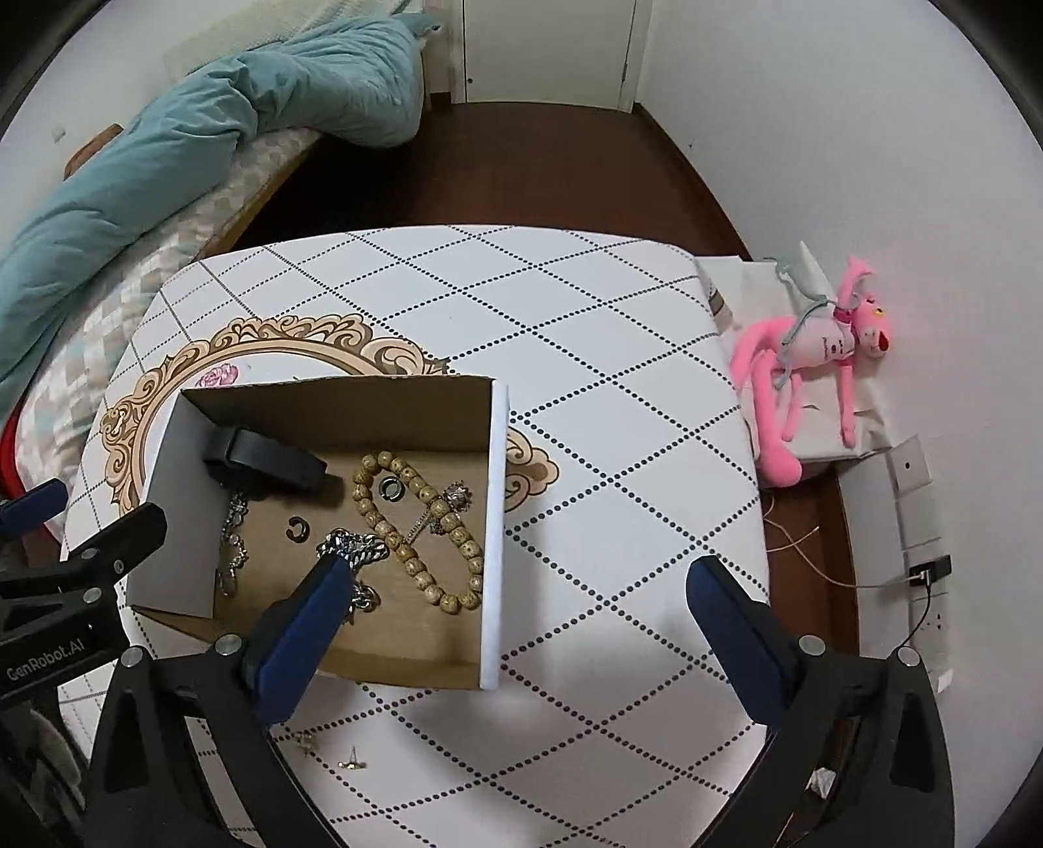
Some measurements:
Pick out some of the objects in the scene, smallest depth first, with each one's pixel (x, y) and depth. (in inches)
cardboard box: [450, 428]; 7.7 in
ring: [298, 531]; 7.7 in
ring: [391, 488]; 8.3 in
pink panther plush toy: [770, 351]; 22.0 in

